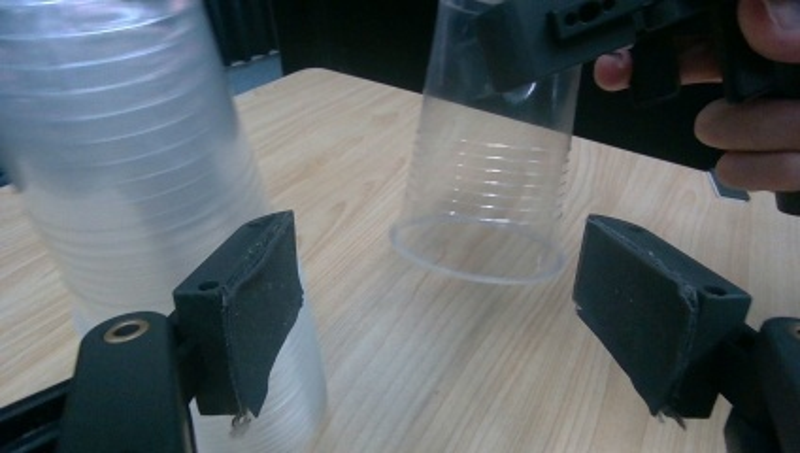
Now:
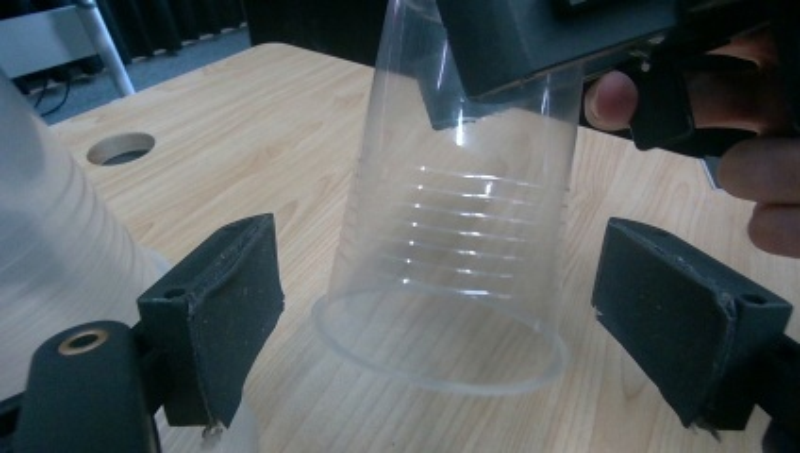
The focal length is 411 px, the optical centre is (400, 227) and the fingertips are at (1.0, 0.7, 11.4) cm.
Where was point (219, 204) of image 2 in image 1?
[279, 203]
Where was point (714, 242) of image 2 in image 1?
[717, 241]
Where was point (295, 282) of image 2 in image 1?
[348, 266]
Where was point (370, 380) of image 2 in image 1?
[417, 343]
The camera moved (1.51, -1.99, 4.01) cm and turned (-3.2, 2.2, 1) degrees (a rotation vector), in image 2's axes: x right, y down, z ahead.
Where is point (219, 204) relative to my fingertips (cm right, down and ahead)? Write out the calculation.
In image 1: (279, 203)
Lens distortion: small
Without the rotation = (279, 203) rotated by (3.2, -2.2, -1) degrees = (260, 182)
Shift in x = 260 − 219 = 41 px
Pixels from centre = 260 − 400 = -140 px
Depth = (focal length × move right − pixels from centre × move ahead) / shift = (411 × 1.51 − (-140) × 4.01) / 41 = (620.61 − (-561.4)) / 41 = 1182.01 / 41 = 28.8 cm
Right of the camera = (x − centre x) × depth / focal length = (219 − 400) × 28.8 / 411 = -12.7 cm
Down from the camera = (y − centre y) × depth / focal length = (204 − 227) × 28.8 / 411 = -1.6 cm
Offset = (right, down, depth) − fingertips = (-12.7, -1.6, 28.8) − (1.0, 0.7, 11.4) = (-13.7, -2.3, 17.4) cm
Between the fingers? no
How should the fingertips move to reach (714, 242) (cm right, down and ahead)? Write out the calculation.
In image 1: (717, 241)
Lens distortion: small
Without the rotation = (717, 241) rotated by (3.2, -2.2, -1) degrees = (693, 213)
Shift in y = 213 − 242 = -29 px
Pixels from centre = 213 − 227 = -14 px
Depth = (focal length × move down − pixels from centre × move ahead) / shift = (411 × (-1.99) − (-14) × 4.01) / (-29) = (-817.89 − (-56.14)) / (-29) = -761.75 / (-29) = 26.3 cm
Right of the camera ≈ 20.3 cm
Down from the camera ≈ 1.0 cm
Offset = (right, down, depth) − fingertips = (20.3, 1.0, 26.3) − (1.0, 0.7, 11.4) = (19.3, 0.3, 14.9) cm
Between the fingers? no
